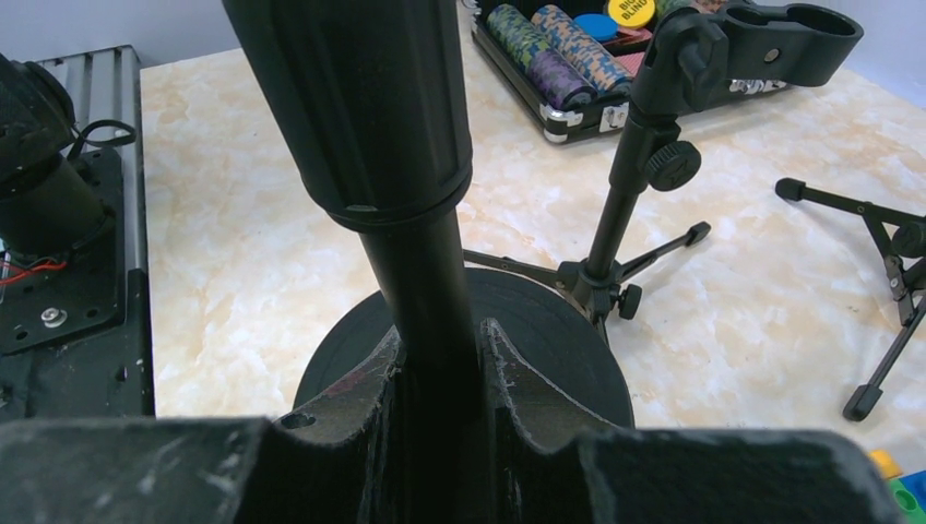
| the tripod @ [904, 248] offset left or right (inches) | right: 10.8 |
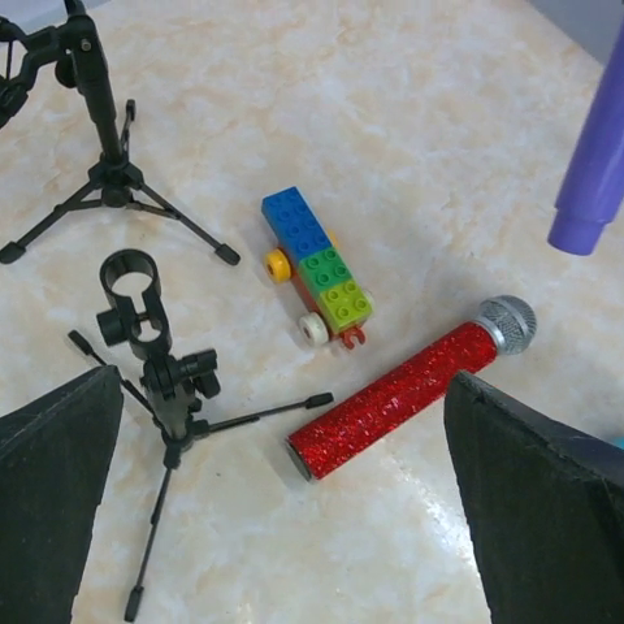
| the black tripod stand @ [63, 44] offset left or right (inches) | left: 5.0 |
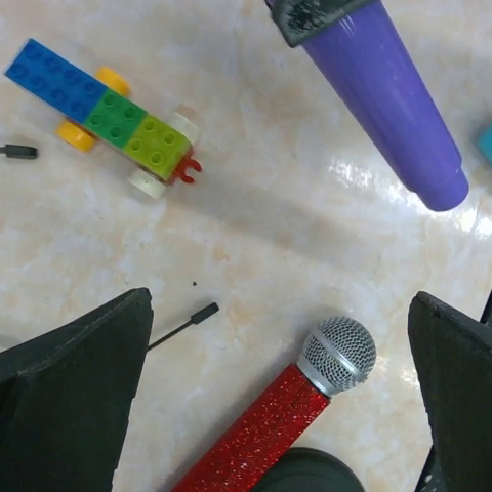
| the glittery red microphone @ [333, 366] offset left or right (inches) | right: 1.5 |
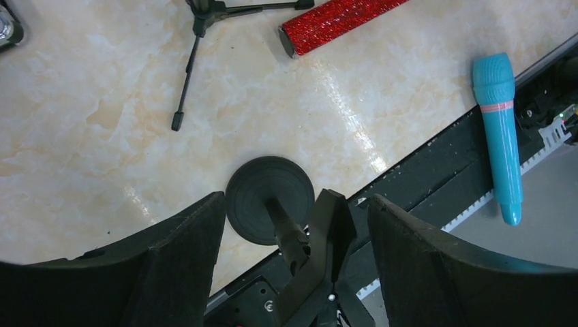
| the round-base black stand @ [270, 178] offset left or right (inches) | left: 1.1 |
